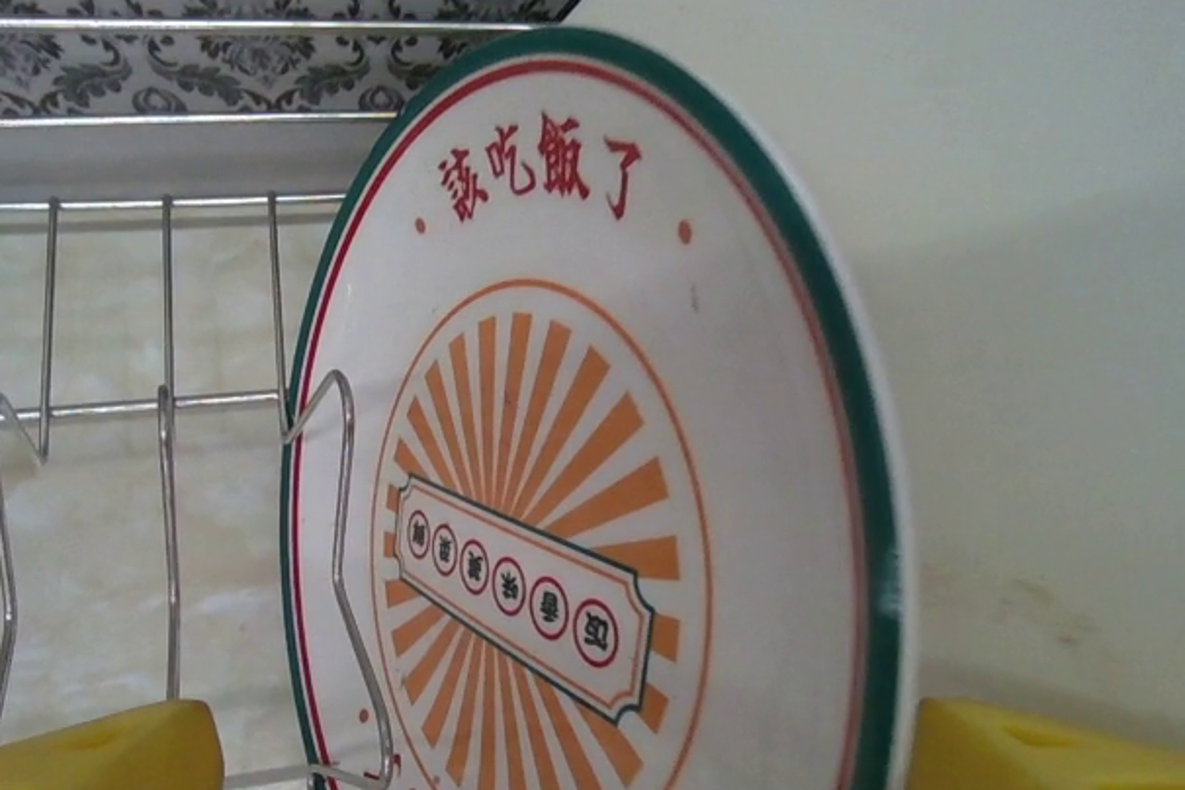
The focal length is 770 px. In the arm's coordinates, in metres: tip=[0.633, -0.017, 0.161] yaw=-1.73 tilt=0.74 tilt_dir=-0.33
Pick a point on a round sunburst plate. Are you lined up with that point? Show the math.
Round sunburst plate: at (579, 538)
Spot straight below the gripper: (520, 714)
Gap right in the image ≈ 0.007 m
Gap up in the image ≈ 0.030 m
Image right, in the arm's axes = (cos(yaw), sin(yaw)) = (cos(-1.73), sin(-1.73)) = (-0.159, -0.987)
Image up, in the arm's axes = (-sin(yaw), cos(yaw)) = (0.987, -0.159)
Move = gap right × image right + gap up × image up = 0.007 × (-0.159, -0.987) + 0.030 × (0.987, -0.159) = (0.028, -0.012) m
Target = tip + move = (0.633, -0.017) + (0.028, -0.012) = (0.661, -0.029) m
Distance to move = √(0.028² + (-0.012)²) = 0.030 m
Lined up (within 0.02 m)? 0.030 ≥ 0.02, so no
